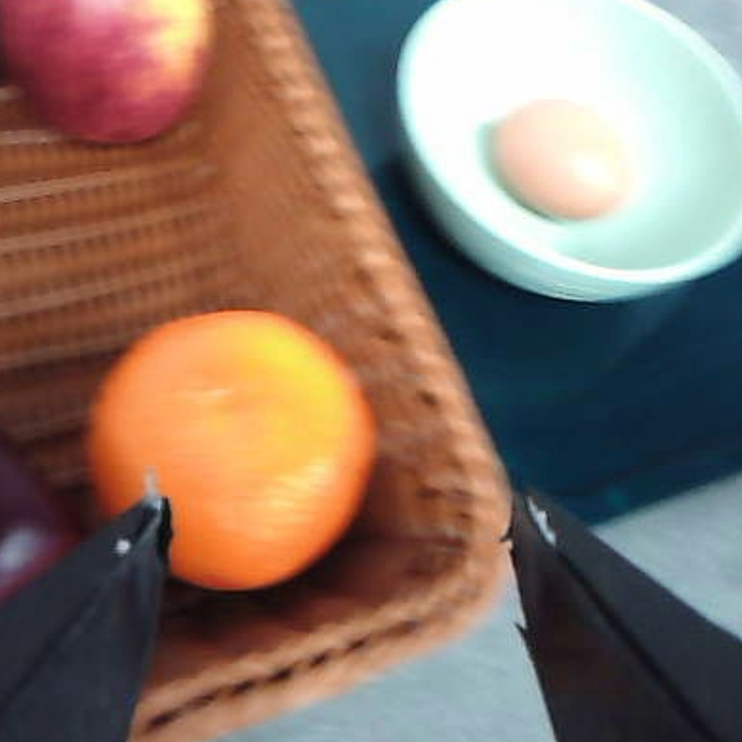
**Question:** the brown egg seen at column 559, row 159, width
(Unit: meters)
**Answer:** 0.05

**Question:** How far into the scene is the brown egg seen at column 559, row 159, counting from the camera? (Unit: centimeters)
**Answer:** 35

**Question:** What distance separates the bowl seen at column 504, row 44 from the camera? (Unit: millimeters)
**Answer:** 360

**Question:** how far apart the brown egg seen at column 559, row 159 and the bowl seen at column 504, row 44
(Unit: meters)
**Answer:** 0.05

